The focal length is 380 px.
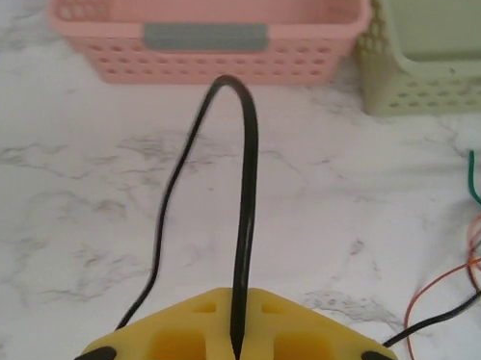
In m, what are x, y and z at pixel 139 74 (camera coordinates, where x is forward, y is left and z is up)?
(0.298, 0.079, 0.084)

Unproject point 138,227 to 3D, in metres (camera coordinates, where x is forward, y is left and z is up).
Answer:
(0.284, 0.078, -0.036)

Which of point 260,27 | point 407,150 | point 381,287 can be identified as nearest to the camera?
point 260,27

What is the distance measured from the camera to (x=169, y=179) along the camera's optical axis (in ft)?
0.969

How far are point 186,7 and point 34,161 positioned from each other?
0.187 m

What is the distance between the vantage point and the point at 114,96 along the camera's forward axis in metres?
0.318

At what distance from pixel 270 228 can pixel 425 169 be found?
133mm

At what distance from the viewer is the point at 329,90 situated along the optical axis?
0.320m

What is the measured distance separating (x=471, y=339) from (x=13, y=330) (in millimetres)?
325

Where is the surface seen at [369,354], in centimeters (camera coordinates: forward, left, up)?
(6.2, -2.2, -2.9)

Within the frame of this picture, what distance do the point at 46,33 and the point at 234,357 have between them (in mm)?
365

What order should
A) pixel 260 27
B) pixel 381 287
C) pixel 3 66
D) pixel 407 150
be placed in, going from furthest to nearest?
pixel 3 66 > pixel 407 150 > pixel 381 287 > pixel 260 27

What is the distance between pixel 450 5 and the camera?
0.343 metres

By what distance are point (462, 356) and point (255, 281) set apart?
6.00 inches

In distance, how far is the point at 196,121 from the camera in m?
0.307

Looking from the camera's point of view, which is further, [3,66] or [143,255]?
[3,66]

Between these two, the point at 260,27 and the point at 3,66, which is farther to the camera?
the point at 3,66

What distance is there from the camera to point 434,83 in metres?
0.255

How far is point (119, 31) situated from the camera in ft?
0.789

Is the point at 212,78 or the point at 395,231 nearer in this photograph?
the point at 395,231

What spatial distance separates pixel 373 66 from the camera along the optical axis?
0.281 metres

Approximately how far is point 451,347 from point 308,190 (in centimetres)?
14.9

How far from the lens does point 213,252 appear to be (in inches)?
10.94
